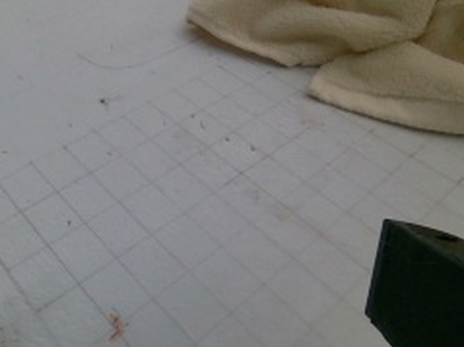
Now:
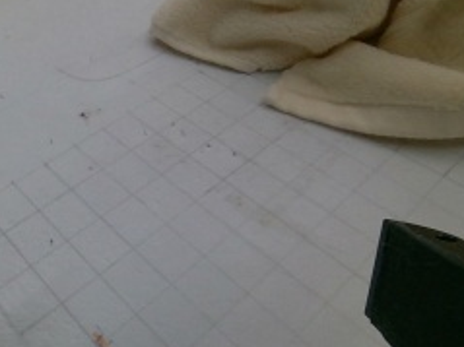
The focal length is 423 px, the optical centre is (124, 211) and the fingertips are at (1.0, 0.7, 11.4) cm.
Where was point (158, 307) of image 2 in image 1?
[175, 293]
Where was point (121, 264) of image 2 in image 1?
[138, 249]
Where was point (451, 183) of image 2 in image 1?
out of view
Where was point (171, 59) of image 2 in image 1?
[196, 51]
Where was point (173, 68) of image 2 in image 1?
[195, 62]
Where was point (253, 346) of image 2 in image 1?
[268, 335]
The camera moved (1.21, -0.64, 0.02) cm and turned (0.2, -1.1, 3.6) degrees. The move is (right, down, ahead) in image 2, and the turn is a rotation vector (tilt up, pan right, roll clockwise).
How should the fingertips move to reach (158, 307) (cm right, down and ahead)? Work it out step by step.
In image 1: (175, 293)
Lens distortion: small
Without the rotation = (175, 293) rotated by (-0.2, 1.1, -3.6) degrees = (188, 291)
Shift in x = 188 − 158 = 30 px
Pixels from centre = 188 − 124 = 64 px
Depth = (focal length × move right − pixels from centre × move ahead) / shift = (423 × 1.21 − 64 × 0.02) / 30 = (511.83 − 1.28) / 30 = 510.55 / 30 = 17.0 cm
Right of the camera = (x − centre x) × depth / focal length = (158 − 124) × 17.0 / 423 = 1.4 cm
Down from the camera = (y − centre y) × depth / focal length = (307 − 211) × 17.0 / 423 = 3.9 cm
From the fingertips = (right, down, depth) − fingertips = (1.4, 3.9, 17.0) − (1.0, 0.7, 11.4) = (0.4, 3.2, 5.6) cm
Would closing now pinch that exact spot? no
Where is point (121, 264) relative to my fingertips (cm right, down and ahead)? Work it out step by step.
In image 1: (138, 249)
Lens distortion: small
Without the rotation = (138, 249) rotated by (-0.2, 1.1, -3.6) degrees = (149, 249)
Shift in x = 149 − 121 = 28 px
Pixels from centre = 149 − 124 = 25 px
Depth = (focal length × move right − pixels from centre × move ahead) / shift = (423 × 1.21 − 25 × 0.02) / 28 = (511.83 − 0.5) / 28 = 511.33 / 28 = 18.3 cm
Right of the camera = (x − centre x) × depth / focal length = (121 − 124) × 18.3 / 423 = -0.1 cm
Down from the camera = (y − centre y) × depth / focal length = (264 − 211) × 18.3 / 423 = 2.3 cm
From the fingertips = (right, down, depth) − fingertips = (-0.1, 2.3, 18.3) − (1.0, 0.7, 11.4) = (-1.1, 1.6, 6.9) cm
Would closing now pinch that exact spot? no
